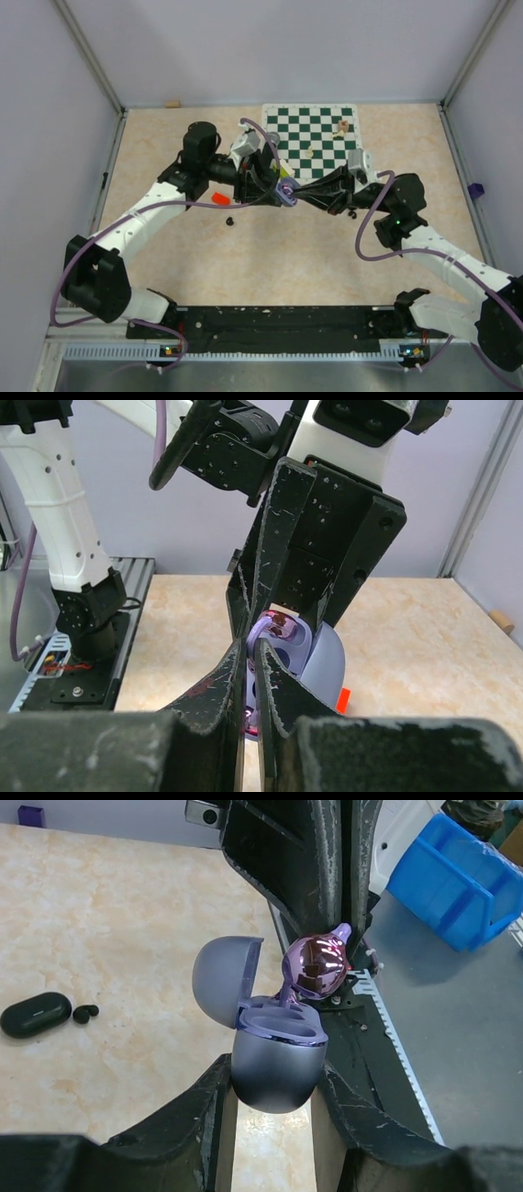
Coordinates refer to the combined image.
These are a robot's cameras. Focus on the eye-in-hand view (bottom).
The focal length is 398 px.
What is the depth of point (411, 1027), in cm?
56.3
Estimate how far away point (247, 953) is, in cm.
11.3
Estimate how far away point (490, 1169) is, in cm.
3.3
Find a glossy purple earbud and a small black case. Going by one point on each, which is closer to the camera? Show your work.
Glossy purple earbud: pixel (319, 964), depth ≈ 10.8 cm
Small black case: pixel (35, 1016), depth ≈ 39.6 cm
Depths: 10.8 < 39.6
Closer: glossy purple earbud
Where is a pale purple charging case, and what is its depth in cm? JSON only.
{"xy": [278, 1066], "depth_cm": 10.7}
